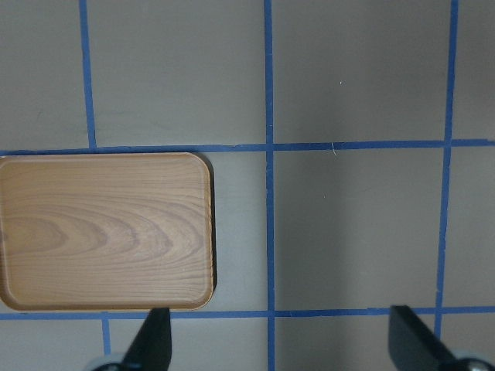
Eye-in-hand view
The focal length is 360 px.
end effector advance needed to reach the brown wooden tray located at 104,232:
0.340m.
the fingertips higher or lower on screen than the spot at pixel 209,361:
Higher.
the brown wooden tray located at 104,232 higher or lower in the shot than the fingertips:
Higher.
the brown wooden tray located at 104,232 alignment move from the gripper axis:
0.220m left and 0.045m down.
